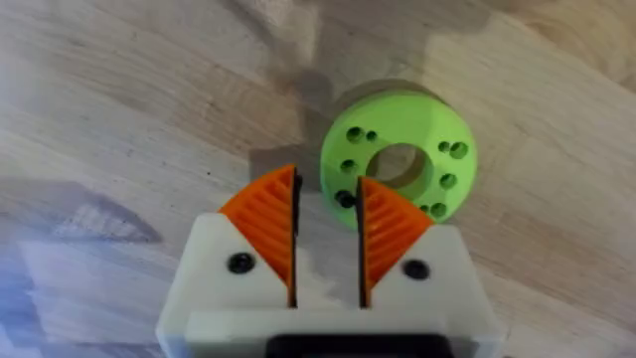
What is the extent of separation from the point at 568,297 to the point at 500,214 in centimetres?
9.6

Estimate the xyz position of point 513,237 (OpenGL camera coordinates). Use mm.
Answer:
(130, -43, -247)

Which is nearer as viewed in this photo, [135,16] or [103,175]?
[135,16]

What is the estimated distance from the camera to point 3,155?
8.54 inches

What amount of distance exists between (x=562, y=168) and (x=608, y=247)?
0.248 feet

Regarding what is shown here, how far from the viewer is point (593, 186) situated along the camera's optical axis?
23.3 cm

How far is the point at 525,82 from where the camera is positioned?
206mm

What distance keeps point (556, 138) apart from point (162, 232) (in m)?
0.255

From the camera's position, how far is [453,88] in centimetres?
20.7

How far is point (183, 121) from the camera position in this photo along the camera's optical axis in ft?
0.694

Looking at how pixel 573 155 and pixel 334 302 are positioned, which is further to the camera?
pixel 334 302

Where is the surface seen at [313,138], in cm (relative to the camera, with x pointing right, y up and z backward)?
(-0.5, 2.1, -21.7)

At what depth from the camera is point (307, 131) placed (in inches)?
8.47

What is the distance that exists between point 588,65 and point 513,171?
0.071 metres

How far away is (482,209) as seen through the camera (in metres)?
0.238

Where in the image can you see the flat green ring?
(399,163)

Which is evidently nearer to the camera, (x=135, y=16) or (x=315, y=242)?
(x=135, y=16)

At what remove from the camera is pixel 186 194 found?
230 mm
